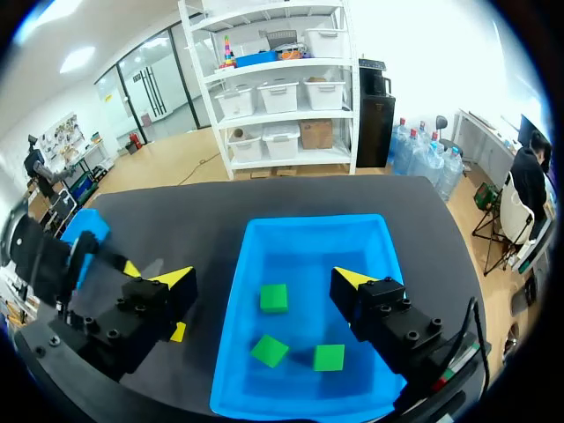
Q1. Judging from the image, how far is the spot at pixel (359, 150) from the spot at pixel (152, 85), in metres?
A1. 3.65

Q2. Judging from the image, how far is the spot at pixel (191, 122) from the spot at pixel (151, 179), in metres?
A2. 1.55

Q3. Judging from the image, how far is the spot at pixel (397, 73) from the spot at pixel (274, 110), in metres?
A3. 1.23

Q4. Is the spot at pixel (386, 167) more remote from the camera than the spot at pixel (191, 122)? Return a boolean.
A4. False

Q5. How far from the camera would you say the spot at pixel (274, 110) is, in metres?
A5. 1.26

